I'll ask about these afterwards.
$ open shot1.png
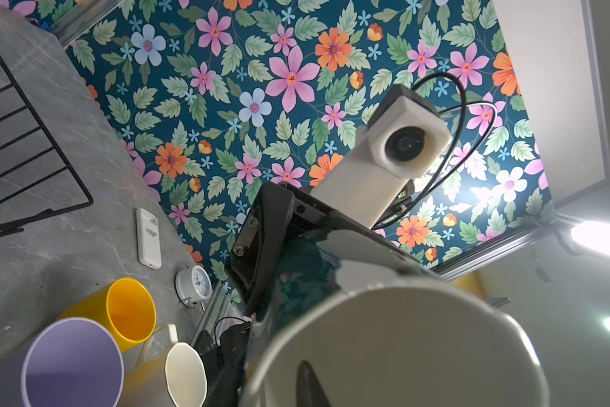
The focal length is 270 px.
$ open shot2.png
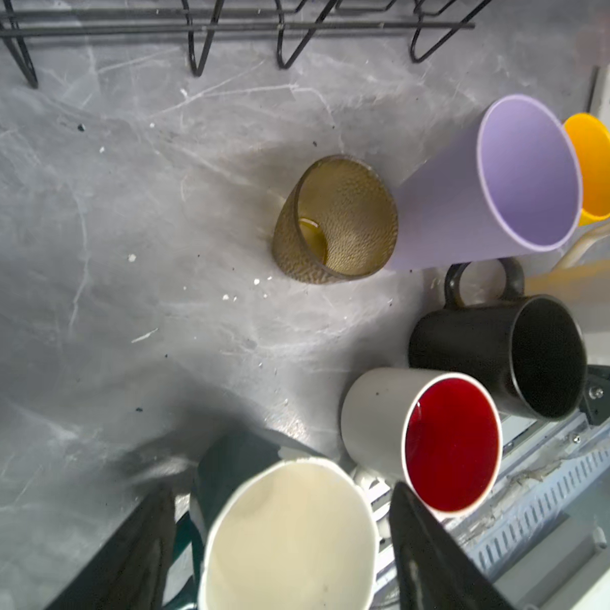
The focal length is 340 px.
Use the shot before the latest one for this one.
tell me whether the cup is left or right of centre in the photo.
Left
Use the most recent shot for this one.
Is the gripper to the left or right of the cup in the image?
Left
